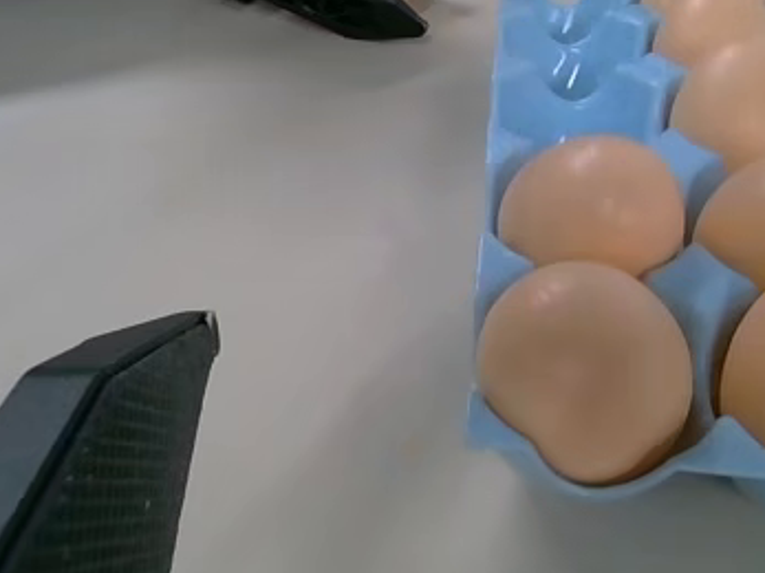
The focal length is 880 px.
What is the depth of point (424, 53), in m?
0.34
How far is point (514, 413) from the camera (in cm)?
16.0
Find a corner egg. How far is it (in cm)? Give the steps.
Location: (580, 351)
Endpoints: (509, 288), (670, 448)
Span in the image = √((670 − 509)² + (448 − 288)²) = 227 px
Actual span ≈ 4.2 cm
Depth = focal length × actual span / span in the image = 880 × 4.2 / 227 = 16.3 cm
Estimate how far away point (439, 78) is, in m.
0.32
